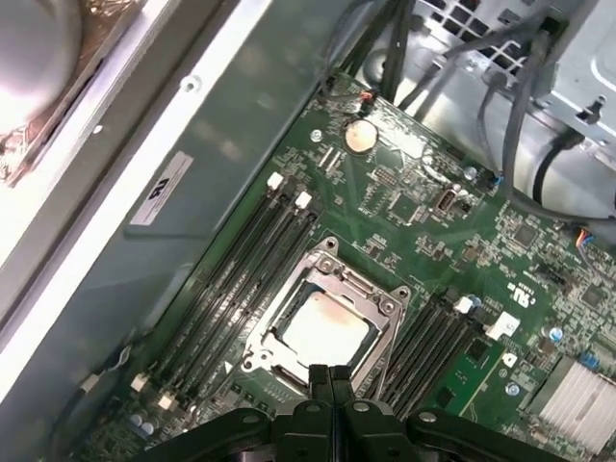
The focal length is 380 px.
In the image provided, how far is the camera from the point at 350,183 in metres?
0.243

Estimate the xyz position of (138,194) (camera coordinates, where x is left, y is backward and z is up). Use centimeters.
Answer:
(4.2, -9.6, 1.0)

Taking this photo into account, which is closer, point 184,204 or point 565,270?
point 184,204

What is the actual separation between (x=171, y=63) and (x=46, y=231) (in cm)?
5.2

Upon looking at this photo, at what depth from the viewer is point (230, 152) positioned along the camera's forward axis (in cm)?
17.6

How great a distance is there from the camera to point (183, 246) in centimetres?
19.9

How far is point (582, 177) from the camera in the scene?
25.5cm

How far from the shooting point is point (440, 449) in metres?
0.102

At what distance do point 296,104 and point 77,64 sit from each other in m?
0.160

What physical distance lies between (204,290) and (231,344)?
0.038m

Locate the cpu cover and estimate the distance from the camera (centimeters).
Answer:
[387, 306], 23.7 centimeters

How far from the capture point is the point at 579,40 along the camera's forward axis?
0.527 feet

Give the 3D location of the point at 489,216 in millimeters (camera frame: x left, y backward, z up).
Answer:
(-117, -242, 12)

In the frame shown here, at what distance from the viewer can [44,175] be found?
27.1 centimetres

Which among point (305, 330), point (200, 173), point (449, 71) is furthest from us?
point (449, 71)

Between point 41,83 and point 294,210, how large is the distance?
0.609ft

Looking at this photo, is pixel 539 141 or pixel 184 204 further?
pixel 539 141

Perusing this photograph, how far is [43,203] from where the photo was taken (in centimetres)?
9.4
